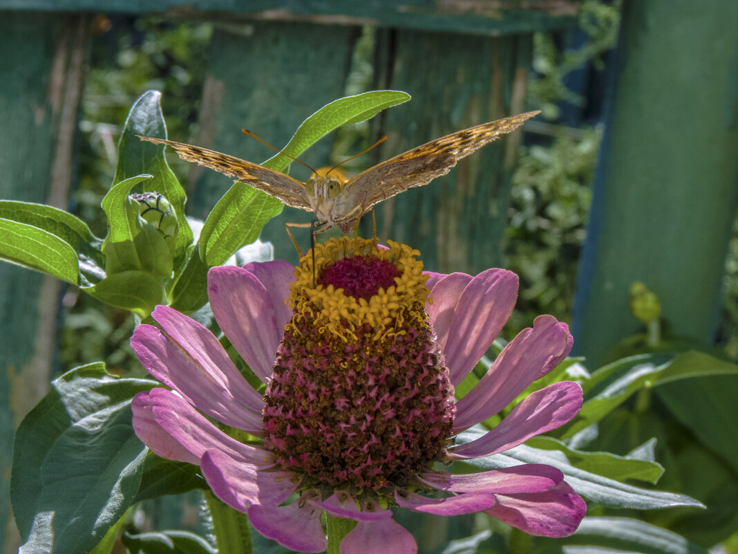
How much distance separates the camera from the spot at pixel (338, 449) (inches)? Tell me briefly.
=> The camera is separated from the spot at pixel (338, 449) by 6.3 inches.
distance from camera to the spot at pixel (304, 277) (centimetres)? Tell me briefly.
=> The spot at pixel (304, 277) appears at a camera distance of 16.4 centimetres.
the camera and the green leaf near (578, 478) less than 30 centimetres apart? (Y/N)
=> Y.
